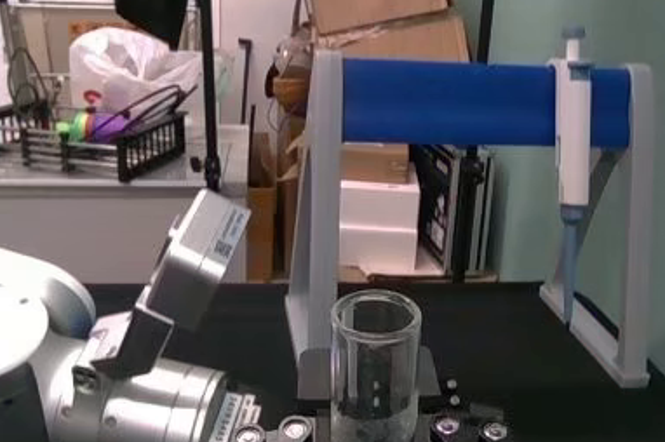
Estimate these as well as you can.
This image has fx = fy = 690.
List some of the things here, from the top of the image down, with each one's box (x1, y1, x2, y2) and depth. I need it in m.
brown cardboard box: [320, 9, 470, 61]; 1.760 m
brown cardboard box: [68, 16, 143, 42]; 1.774 m
white plastic bag: [70, 28, 228, 118]; 1.410 m
blue and gray rack: [285, 31, 655, 388]; 0.596 m
brown cardboard box: [247, 132, 279, 282]; 2.350 m
brown cardboard box: [341, 143, 409, 184]; 1.799 m
brown cardboard box: [277, 162, 301, 275]; 2.175 m
white box: [339, 167, 420, 230]; 1.769 m
white box: [339, 224, 418, 275]; 1.796 m

